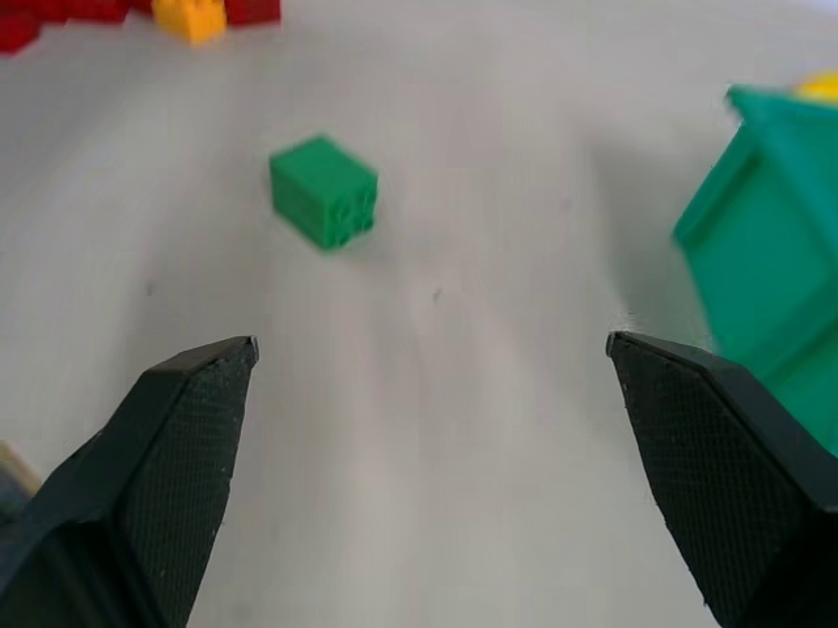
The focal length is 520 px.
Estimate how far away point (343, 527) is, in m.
0.161
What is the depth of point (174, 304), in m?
0.212
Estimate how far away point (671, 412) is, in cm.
8.1
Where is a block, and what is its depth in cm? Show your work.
Pixel: (325, 194)
Edges: (279, 152), (370, 230)
Size in pixels = sqrt((370 - 279)^2 + (230 - 152)^2) = 120 px
Actual size: about 5.5 cm
Distance = focal length * actual size / size in pixels = 520 * 5.5 / 120 = 23.8 cm
